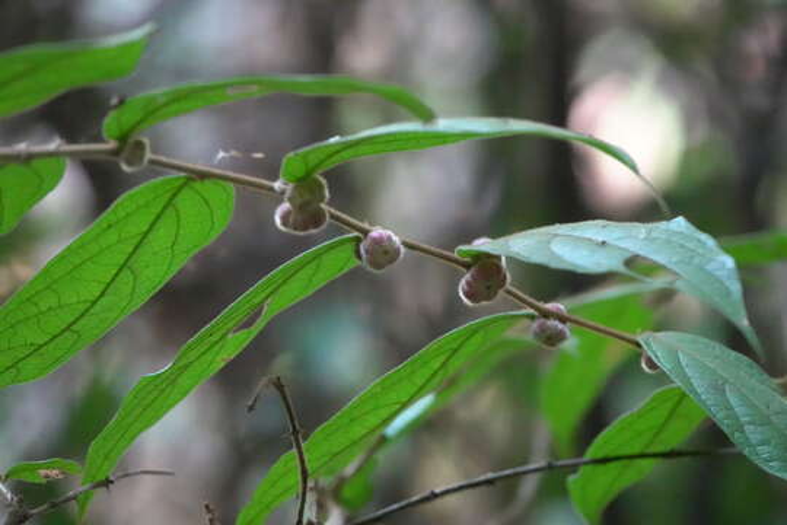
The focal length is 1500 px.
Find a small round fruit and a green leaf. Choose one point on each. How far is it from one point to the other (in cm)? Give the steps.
Small round fruit: at (483, 282), depth ≈ 34.2 cm
Green leaf: at (432, 137), depth ≈ 33.3 cm
Offset in the image plane ≈ 3.4 cm
Depth offset = 34.2 − 33.3 = 0.9 cm
Total distance = √(offset in the image plane² + depth offset²) = √(3.4² + 0.9²) = 3.5 cm
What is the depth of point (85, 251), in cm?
34.6
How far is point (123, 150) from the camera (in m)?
0.334
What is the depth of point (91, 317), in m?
0.351
